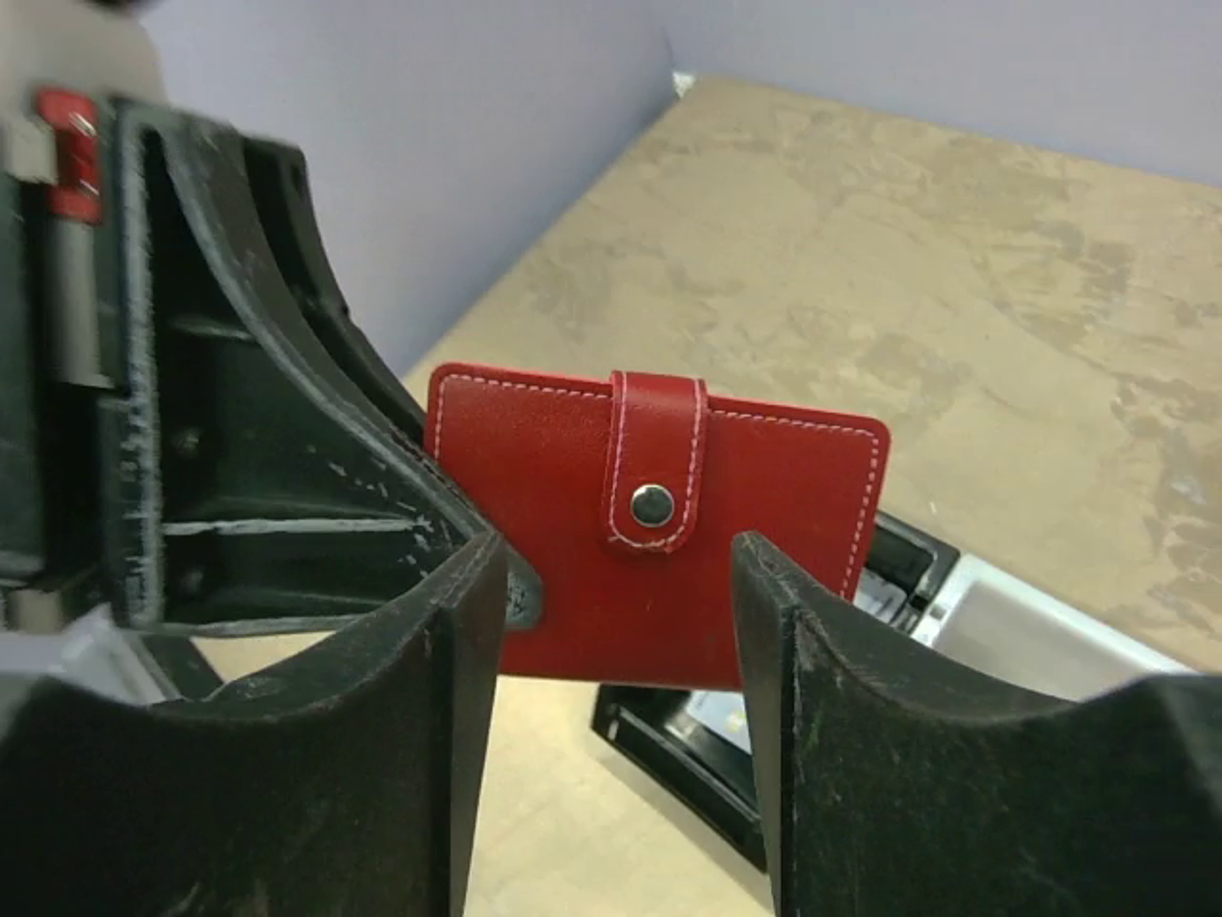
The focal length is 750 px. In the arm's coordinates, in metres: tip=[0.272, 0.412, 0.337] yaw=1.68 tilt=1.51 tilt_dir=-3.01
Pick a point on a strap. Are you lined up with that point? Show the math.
Strap: at (659, 415)
Going straight down, the gripper lands at: (662, 618)
Error right in the picture: about 0.010 m
Error up in the picture: about 0.030 m
Picture right, in the arm's axes = (cos(yaw), sin(yaw)) = (cos(1.68), sin(1.68)) = (-0.109, 0.994)
Picture up, in the arm's axes = (-sin(yaw), cos(yaw)) = (-0.994, -0.109)
Move = error right * picture right + error up * picture up = 0.010 * (-0.109, 0.994) + 0.030 * (-0.994, -0.109) = (-0.031, 0.007) m
New position = tip + move = (0.272, 0.412) + (-0.031, 0.007) = (0.241, 0.419) m
Length of the move = sqrt((-0.031)^2 + 0.007^2) = 0.032 m
Lined up (within 0.02 m)? 0.032 >= 0.02, so no
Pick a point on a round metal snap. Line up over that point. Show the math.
Round metal snap: at (652, 497)
Going straight down, the gripper lands at: (662, 618)
Error right in the picture: about 0.005 m
Error up in the picture: about 0.018 m
Picture right, in the arm's axes = (cos(yaw), sin(yaw)) = (cos(1.68), sin(1.68)) = (-0.109, 0.994)
Picture up, in the arm's axes = (-sin(yaw), cos(yaw)) = (-0.994, -0.109)
Move = error right * picture right + error up * picture up = 0.005 * (-0.109, 0.994) + 0.018 * (-0.994, -0.109) = (-0.018, 0.003) m
New position = tip + move = (0.272, 0.412) + (-0.018, 0.003) = (0.254, 0.415) m
Length of the move = sqrt((-0.018)^2 + 0.003^2) = 0.018 m
Lined up before moving (within 0.02 m)? 0.018 < 0.02, so yes
